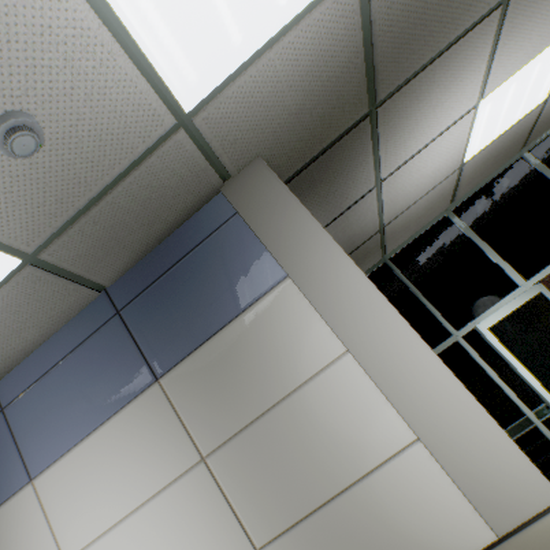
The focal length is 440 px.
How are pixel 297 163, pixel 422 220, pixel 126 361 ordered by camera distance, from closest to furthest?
1. pixel 126 361
2. pixel 297 163
3. pixel 422 220

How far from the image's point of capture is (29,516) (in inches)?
91.3

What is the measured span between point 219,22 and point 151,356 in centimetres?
165

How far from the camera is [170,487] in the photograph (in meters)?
2.17

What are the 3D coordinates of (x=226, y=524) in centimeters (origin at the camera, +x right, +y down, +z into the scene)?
(-24, 124, 205)

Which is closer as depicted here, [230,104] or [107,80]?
[107,80]

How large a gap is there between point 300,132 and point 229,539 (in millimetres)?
2239

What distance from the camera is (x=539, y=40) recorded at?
3666 millimetres

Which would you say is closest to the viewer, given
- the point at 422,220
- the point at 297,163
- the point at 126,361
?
the point at 126,361

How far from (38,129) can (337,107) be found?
171 centimetres

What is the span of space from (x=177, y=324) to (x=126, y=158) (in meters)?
0.94

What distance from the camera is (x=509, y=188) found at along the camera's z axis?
5569 mm

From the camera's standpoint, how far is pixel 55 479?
234 cm

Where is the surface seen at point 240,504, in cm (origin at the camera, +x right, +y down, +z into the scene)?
(-18, 114, 207)

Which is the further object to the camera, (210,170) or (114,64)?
(210,170)

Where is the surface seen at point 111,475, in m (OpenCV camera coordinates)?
(-0.91, 1.11, 2.27)

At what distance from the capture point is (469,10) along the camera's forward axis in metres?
2.80

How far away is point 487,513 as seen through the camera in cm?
181

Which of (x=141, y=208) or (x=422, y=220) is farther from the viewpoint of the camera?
(x=422, y=220)

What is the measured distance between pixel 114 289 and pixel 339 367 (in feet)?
4.69

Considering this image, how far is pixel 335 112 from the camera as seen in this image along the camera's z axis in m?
2.73

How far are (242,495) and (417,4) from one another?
8.74 ft

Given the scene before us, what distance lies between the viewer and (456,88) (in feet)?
11.2
